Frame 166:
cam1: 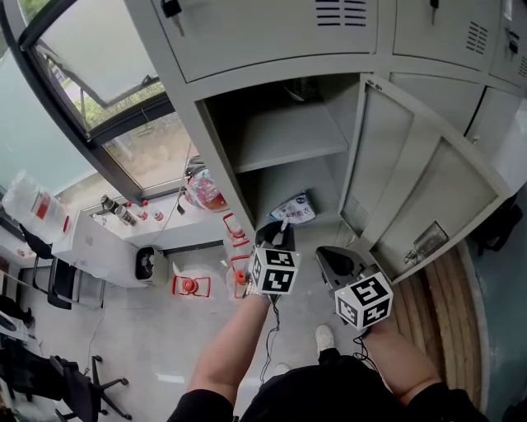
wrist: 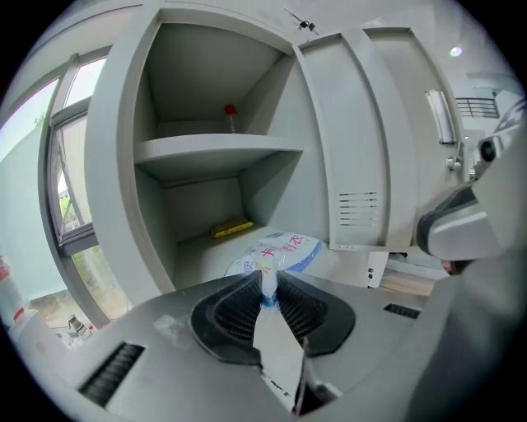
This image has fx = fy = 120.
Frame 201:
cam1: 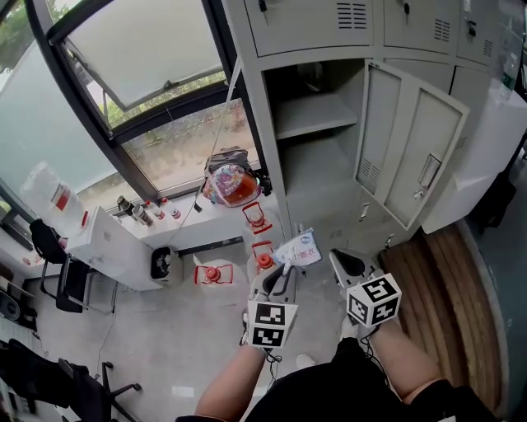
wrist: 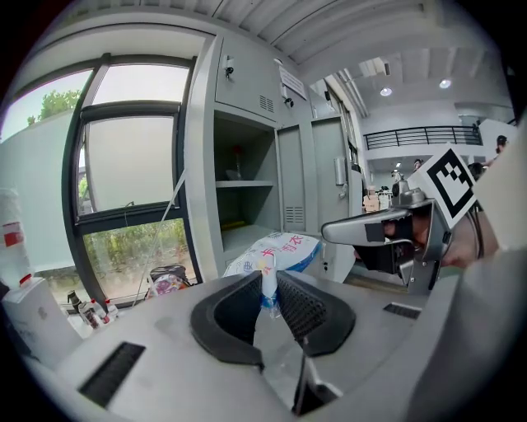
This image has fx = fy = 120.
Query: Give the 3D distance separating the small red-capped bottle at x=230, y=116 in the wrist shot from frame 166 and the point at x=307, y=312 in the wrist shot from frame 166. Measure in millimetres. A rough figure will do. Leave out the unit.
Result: 512
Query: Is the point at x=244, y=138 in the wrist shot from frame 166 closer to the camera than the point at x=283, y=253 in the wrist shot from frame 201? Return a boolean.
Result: false
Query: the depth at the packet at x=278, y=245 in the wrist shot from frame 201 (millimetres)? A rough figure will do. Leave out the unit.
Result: 129
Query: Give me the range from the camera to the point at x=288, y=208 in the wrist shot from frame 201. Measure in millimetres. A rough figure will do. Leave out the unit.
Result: 476
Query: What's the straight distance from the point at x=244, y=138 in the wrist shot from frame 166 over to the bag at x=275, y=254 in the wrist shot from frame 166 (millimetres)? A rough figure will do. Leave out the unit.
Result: 153
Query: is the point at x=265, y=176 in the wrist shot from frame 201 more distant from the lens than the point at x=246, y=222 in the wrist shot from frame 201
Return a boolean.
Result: false
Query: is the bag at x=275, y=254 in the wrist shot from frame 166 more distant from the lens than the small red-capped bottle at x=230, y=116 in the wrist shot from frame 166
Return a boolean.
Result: false
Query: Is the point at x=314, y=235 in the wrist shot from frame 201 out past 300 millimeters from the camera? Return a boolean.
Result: true
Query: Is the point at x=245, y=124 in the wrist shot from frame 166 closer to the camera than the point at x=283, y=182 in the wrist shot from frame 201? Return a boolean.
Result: true
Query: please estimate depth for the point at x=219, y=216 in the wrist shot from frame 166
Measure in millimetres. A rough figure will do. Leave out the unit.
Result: 485
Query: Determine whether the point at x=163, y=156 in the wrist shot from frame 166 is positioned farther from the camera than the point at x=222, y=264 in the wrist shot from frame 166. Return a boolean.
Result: false
